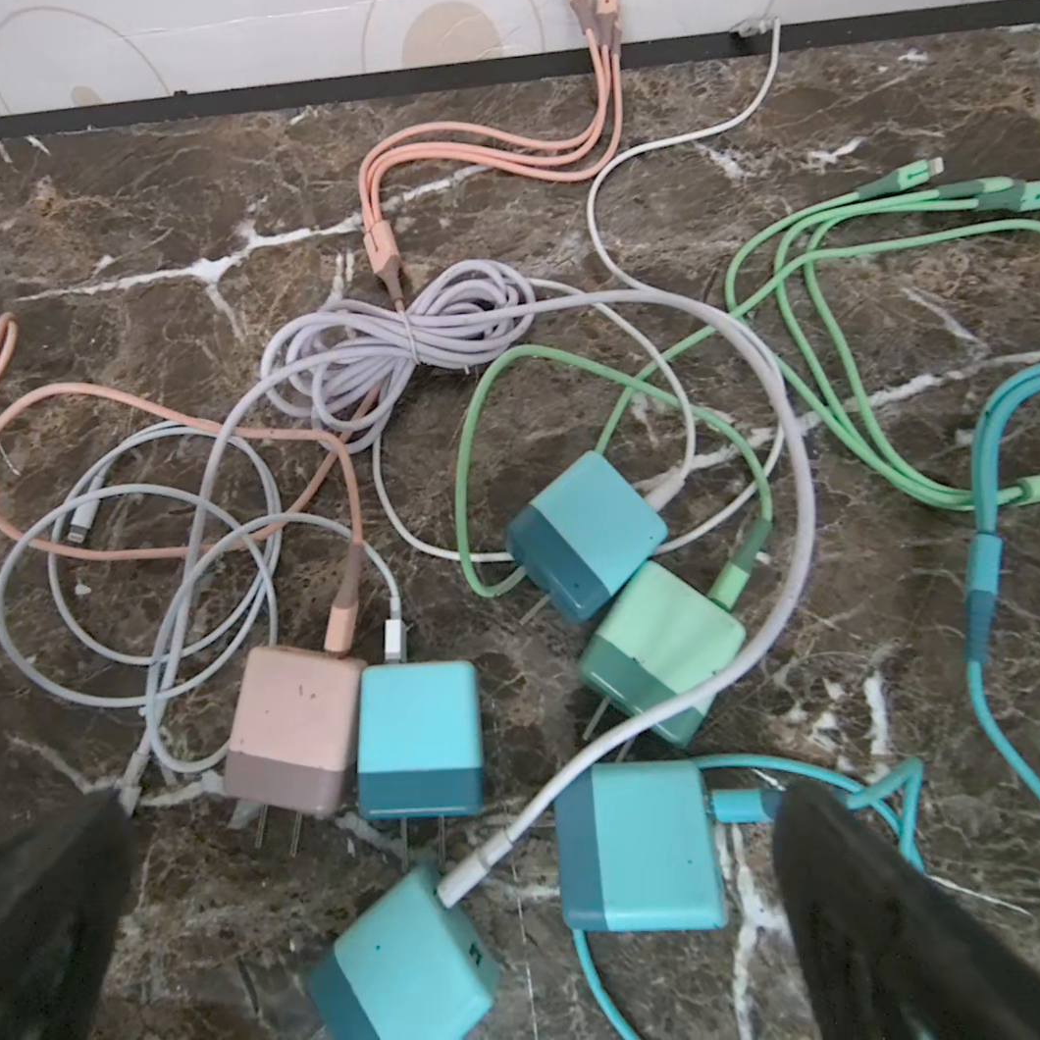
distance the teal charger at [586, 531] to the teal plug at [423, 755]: 90 millimeters
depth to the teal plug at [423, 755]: 218 millimeters
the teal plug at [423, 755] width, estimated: 41 millimeters
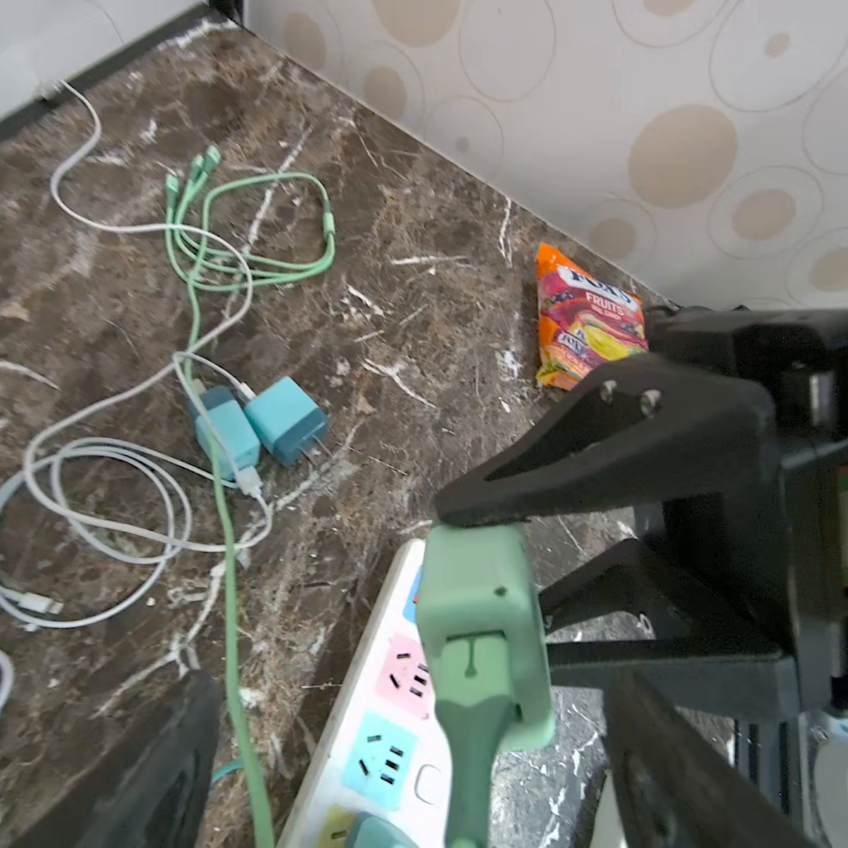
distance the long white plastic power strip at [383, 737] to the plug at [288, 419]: 188 millimeters
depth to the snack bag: 454 millimeters
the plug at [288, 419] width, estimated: 44 millimeters
